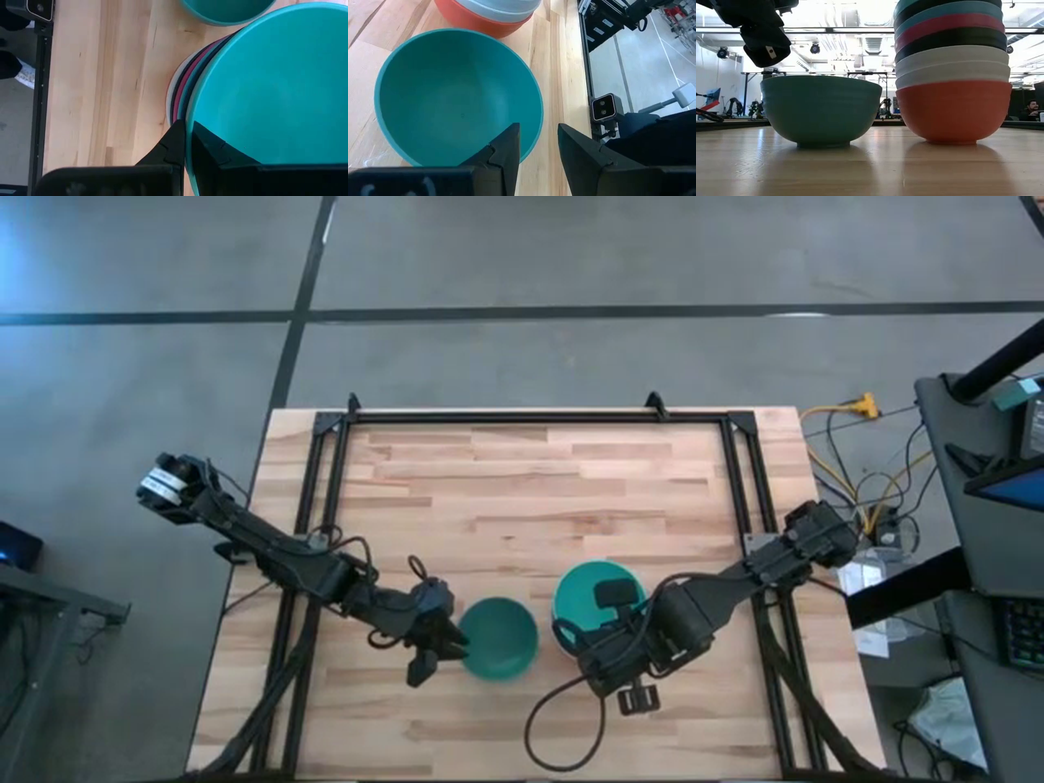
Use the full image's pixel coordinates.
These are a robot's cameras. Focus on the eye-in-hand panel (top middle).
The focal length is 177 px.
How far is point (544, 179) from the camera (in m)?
0.240
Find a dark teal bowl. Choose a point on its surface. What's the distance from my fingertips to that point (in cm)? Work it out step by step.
Where the fingertips would meet: pixel (539, 130), depth ≈ 11.0 cm
Dark teal bowl: pixel (451, 92), depth ≈ 21.6 cm
Ahead = object depth − fingertip depth = 21.6 − 11.0 = 10.6 cm
Right of the fingertips ≈ -9.9 cm
Down from the fingertips ≈ -2.7 cm
Total distance = √(ahead² + right² + down²) = √(10.6² + (-9.9)² + (-2.7)²) = 14.8 cm
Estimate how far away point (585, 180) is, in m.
0.070
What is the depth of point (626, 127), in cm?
101.0
